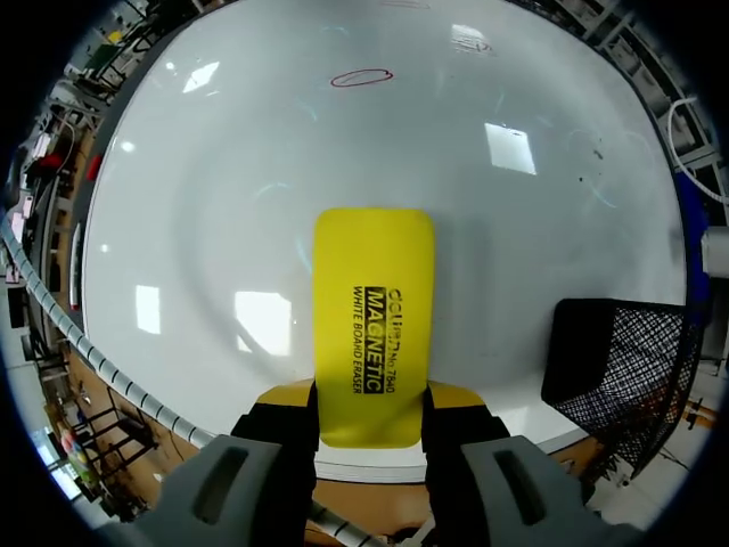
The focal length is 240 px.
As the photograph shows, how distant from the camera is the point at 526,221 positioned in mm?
119

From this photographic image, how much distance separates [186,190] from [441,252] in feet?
0.57

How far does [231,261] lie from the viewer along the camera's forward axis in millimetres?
123

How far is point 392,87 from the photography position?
0.12m

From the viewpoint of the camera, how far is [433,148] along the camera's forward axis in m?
0.12

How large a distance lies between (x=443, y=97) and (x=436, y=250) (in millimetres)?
107

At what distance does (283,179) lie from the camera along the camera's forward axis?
123 mm

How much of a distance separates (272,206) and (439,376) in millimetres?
131

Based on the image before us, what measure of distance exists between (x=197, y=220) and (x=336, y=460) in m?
0.18

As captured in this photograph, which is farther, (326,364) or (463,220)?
(463,220)

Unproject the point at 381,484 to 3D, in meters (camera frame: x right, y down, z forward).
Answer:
(0.007, 0.143, 0.121)

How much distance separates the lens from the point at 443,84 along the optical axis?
12.1cm

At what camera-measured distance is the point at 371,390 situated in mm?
86

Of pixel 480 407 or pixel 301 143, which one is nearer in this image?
pixel 480 407

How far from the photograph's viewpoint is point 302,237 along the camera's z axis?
0.400 ft

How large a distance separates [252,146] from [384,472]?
0.748 feet

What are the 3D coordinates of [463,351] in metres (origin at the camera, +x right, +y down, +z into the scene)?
(0.050, 0.039, 0.120)

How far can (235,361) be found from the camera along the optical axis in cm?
12.2

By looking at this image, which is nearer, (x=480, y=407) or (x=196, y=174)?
(x=480, y=407)

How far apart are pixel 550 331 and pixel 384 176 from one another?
13.9cm

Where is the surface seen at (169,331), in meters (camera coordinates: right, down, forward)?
(-0.143, 0.037, 0.124)
